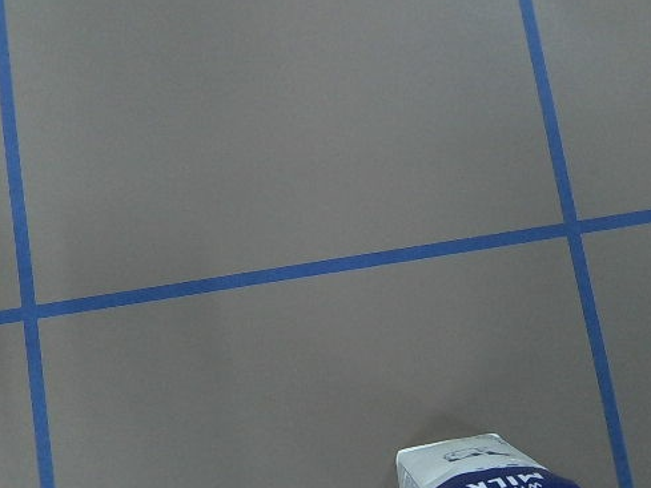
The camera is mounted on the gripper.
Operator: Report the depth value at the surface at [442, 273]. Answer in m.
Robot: 0.456 m
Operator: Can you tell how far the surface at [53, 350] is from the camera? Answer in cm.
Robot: 44.0 cm
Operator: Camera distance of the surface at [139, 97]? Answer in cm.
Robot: 46.9 cm
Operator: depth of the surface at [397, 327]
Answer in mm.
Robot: 449 mm
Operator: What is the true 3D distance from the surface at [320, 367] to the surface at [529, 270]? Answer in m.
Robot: 0.170 m
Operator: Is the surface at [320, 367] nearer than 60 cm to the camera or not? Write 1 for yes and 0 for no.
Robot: 1
